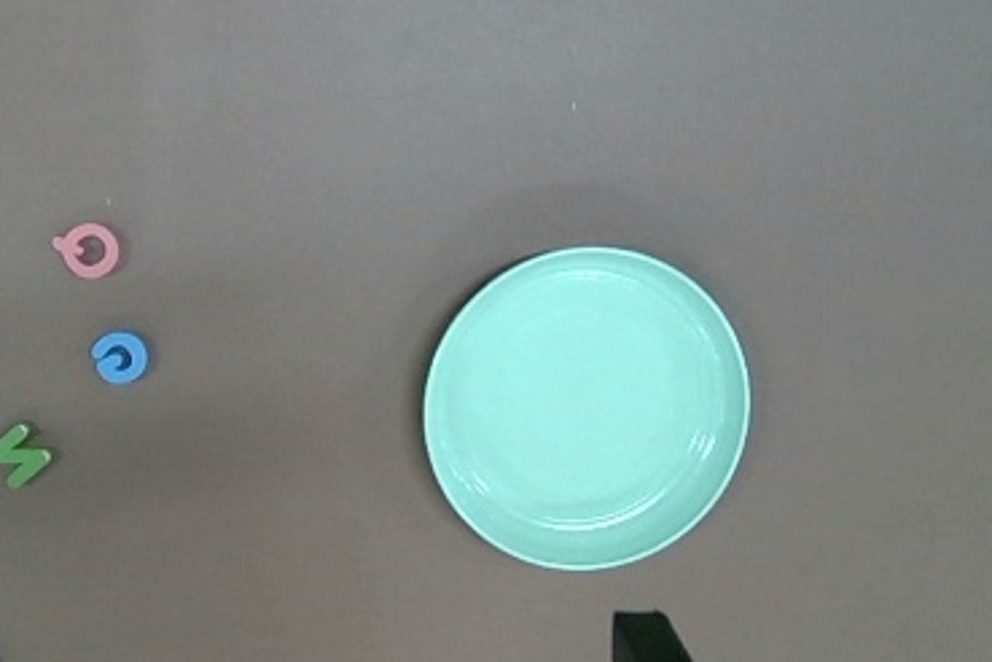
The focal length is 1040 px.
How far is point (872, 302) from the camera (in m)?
0.65
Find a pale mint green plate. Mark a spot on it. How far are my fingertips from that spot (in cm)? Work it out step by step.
Where the fingertips would meet: at (305, 633), depth ≈ 16.4 cm
Pale mint green plate: at (587, 410), depth ≈ 64.3 cm
Forward = object depth − fingertip depth = 64.3 − 16.4 = 47.9 cm
Right of the fingertips ≈ 14.2 cm
Down from the fingertips ≈ 3.6 cm
Distance = √(forward² + right² + down²) = √(47.9² + 14.2² + 3.6²) = 50.1 cm
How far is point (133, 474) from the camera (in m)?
0.63
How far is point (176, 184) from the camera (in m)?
0.62
